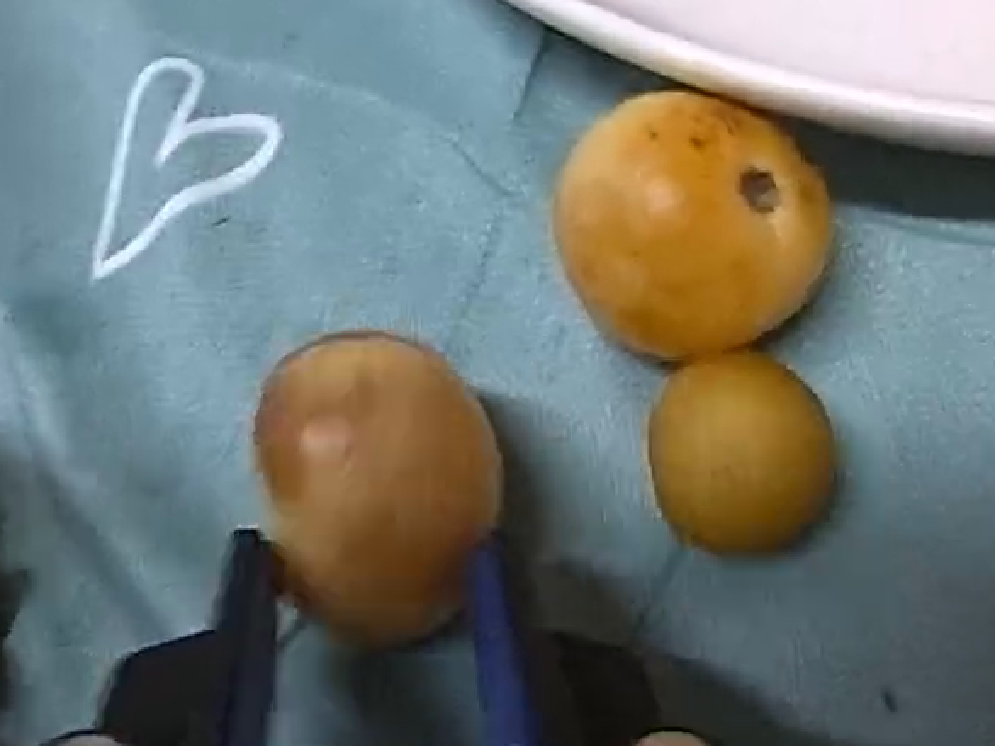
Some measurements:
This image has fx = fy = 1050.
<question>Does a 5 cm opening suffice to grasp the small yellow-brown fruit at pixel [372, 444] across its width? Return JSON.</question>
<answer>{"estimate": true}</answer>
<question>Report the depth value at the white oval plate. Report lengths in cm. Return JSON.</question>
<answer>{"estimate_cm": 16.5}</answer>
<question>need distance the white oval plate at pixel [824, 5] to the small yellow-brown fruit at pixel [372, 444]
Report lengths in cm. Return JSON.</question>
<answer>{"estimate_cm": 11.1}</answer>
